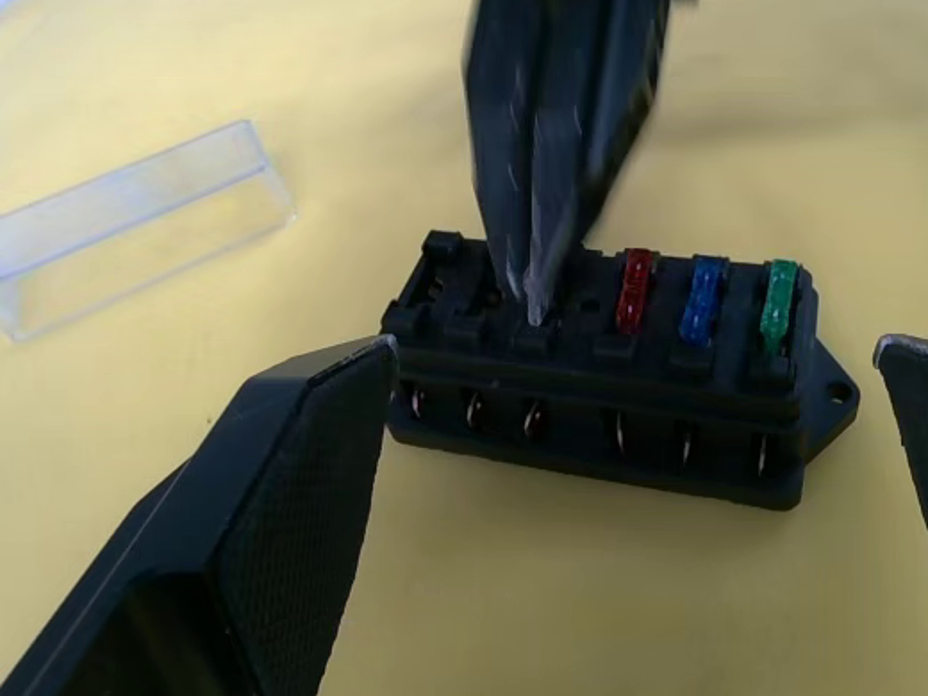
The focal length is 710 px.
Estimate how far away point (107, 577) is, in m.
0.056
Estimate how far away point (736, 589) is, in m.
0.129
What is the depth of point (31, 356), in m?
0.203
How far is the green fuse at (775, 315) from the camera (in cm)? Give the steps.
Real size ≈ 1.9 cm
Opposite edges: (769, 353), (785, 260)
Size in the image = √((785 − 769)² + (353 − 260)²) = 94 px
Depth = focal length × real size / size in the image = 710 × 1.9 / 94 = 14.4 cm
